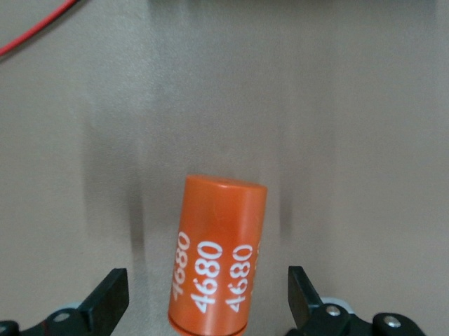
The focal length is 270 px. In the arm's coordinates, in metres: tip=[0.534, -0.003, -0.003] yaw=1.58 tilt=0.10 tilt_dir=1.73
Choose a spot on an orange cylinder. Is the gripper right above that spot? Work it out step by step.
Orange cylinder: pixel (217, 258)
Spot straight below the gripper: (209, 273)
Error right in the image ≈ 0.003 m
Error up in the image ≈ 0.022 m
Image right, in the arm's axes = (cos(yaw), sin(yaw)) = (cos(1.58), sin(1.58)) = (-0.009, 1.000)
Image up, in the arm's axes = (-sin(yaw), cos(yaw)) = (-1.000, -0.009)
Move = error right × image right + error up × image up = 0.003 × (-0.009, 1.000) + 0.022 × (-1.000, -0.009) = (-0.022, 0.003) m
Goal = tip + move = (0.534, -0.003) + (-0.022, 0.003) = (0.512, 0.000) m
Length of the move = √((-0.022)² + 0.003²) = 0.022 m
Lined up (within 0.02 m)? 0.022 ≥ 0.02, so no
